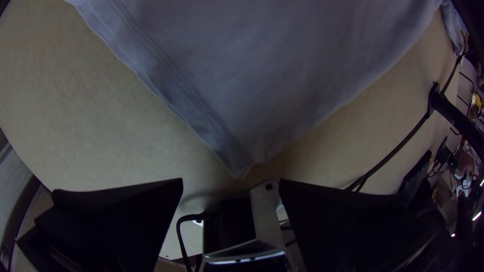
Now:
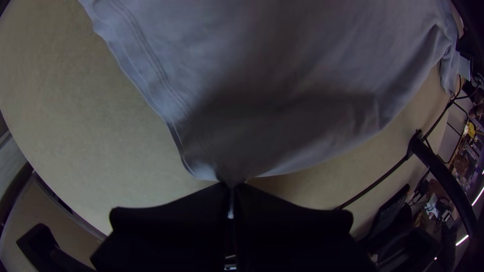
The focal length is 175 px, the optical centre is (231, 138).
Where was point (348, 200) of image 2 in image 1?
[373, 168]
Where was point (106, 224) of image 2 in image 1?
hidden
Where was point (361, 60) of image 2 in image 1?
out of view
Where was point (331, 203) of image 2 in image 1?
[354, 173]
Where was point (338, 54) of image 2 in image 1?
out of view
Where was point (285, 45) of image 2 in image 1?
out of view
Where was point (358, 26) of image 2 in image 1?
out of view
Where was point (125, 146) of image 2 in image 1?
[102, 117]
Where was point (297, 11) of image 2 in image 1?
out of view
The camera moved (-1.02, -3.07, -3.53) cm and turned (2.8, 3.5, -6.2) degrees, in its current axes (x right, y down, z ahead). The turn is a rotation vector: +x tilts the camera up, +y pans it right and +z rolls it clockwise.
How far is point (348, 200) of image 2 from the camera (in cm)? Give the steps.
Match in image 1: (373, 168)
Lens distortion: too large to triangulate
Estimated depth ≈ 21.7 cm
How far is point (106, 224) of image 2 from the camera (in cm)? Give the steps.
Match in image 1: hidden, so can't triangulate
Estimated depth ≈ 22.0 cm
